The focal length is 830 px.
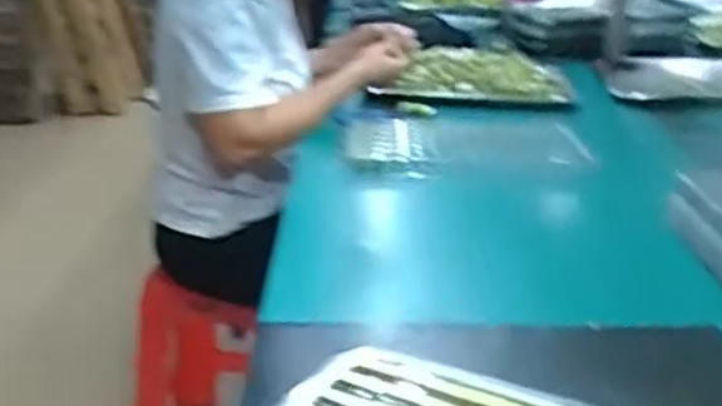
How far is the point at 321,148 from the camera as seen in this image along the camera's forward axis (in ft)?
4.06

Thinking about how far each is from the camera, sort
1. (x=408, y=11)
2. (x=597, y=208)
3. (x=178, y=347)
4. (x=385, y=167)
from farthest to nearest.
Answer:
(x=408, y=11) > (x=178, y=347) > (x=597, y=208) > (x=385, y=167)

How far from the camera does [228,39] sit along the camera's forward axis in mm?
1176

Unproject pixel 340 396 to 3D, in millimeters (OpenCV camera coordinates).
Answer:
(-11, 103, 441)

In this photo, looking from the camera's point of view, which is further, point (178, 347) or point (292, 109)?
point (178, 347)

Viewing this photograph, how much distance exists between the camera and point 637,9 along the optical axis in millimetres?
1835

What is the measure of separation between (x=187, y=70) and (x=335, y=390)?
0.84 metres

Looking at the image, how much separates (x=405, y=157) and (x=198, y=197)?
15.13 inches

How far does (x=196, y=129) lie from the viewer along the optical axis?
1247mm

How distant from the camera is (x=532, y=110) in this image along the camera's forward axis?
1346mm

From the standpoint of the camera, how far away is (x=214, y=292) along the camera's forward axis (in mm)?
1377

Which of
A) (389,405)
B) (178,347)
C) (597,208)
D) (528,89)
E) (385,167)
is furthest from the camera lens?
(178,347)

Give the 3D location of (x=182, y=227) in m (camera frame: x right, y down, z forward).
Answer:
(-0.277, 0.038, 1.274)

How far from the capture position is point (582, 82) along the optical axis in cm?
152.7

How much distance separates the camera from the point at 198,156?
127.2 cm

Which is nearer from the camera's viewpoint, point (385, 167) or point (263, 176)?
point (385, 167)

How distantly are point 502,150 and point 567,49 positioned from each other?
59.8 centimetres

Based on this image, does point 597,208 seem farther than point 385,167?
Yes

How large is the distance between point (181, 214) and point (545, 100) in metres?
0.63

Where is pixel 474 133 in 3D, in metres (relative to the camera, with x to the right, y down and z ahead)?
(0.160, -0.098, 1.167)

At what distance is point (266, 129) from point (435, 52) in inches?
14.83

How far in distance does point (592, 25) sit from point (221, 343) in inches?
39.94

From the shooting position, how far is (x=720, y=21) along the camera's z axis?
5.538 feet
